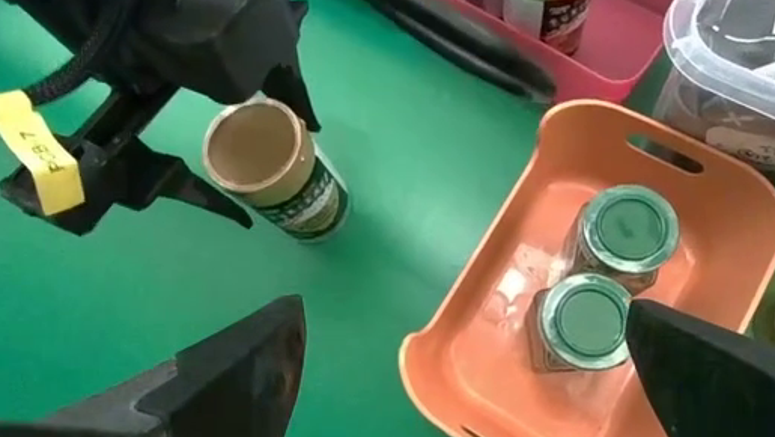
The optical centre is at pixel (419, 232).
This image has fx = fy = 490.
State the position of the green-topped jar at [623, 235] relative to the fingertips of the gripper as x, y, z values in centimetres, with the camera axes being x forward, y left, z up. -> (12.4, -8.5, 1.8)
